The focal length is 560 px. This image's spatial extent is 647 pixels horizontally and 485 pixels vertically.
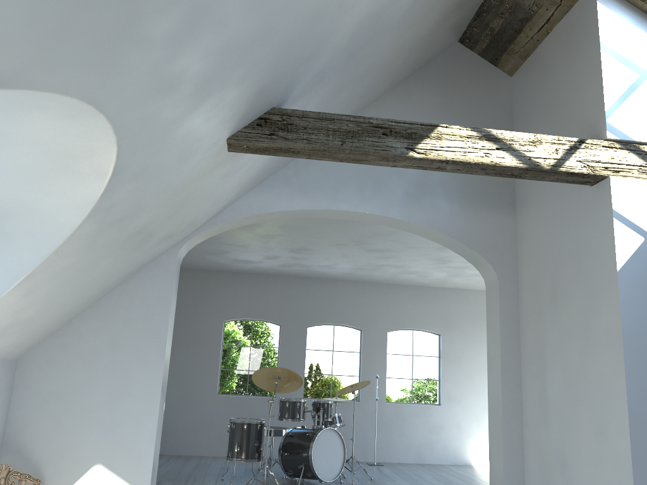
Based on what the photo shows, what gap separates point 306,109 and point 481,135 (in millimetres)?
1155

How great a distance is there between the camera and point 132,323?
13.6ft

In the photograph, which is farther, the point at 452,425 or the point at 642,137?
the point at 452,425

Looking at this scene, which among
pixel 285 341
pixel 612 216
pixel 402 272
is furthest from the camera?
pixel 285 341

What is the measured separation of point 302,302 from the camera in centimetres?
952

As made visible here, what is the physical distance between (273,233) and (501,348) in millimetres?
3216

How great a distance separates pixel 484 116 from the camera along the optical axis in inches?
193

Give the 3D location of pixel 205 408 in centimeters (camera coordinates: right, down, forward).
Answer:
(-188, 265, 893)

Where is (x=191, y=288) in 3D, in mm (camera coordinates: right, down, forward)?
(-2206, 763, 9338)

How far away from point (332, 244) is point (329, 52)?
407 cm

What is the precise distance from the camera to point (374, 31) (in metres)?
3.42

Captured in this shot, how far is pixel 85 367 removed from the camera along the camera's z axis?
4.03m

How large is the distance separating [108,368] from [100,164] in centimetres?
202

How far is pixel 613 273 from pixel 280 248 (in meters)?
4.75

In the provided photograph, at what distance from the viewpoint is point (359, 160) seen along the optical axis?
345cm

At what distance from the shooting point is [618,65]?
3.66 m

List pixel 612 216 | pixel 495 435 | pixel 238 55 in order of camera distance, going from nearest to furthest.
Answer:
1. pixel 238 55
2. pixel 612 216
3. pixel 495 435

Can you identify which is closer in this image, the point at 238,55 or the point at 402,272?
the point at 238,55

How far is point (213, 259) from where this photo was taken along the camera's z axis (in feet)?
27.7

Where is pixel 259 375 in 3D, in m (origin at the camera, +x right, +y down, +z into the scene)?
(-0.77, 1.60, 6.74)

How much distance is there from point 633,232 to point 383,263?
4.83 m

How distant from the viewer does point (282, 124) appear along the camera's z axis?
3.30m
